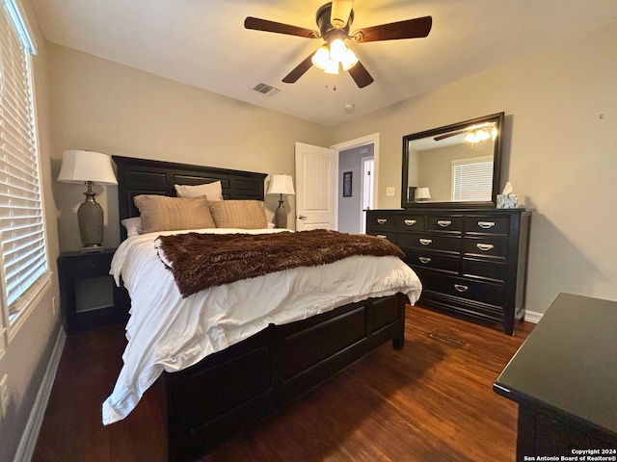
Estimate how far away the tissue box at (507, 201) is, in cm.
235.4
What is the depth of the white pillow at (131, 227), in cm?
245.7
